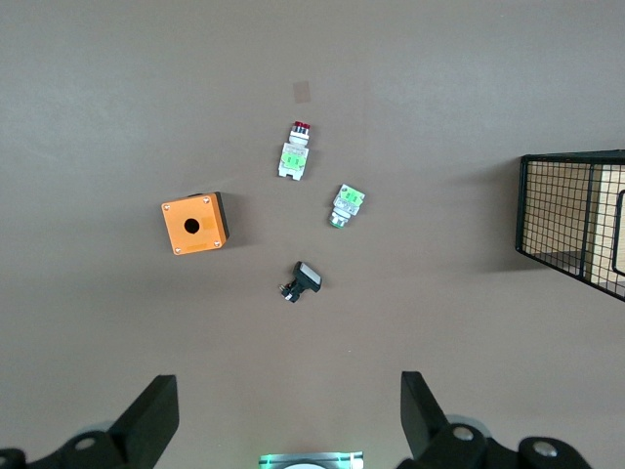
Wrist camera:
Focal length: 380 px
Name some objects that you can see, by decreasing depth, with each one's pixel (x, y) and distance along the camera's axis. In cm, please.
1. black plastic connector: [306, 277], 59.3 cm
2. white green switch component: [348, 202], 57.4 cm
3. white green switch component: [293, 160], 55.9 cm
4. orange box: [197, 223], 54.8 cm
5. black wire basket: [569, 221], 51.0 cm

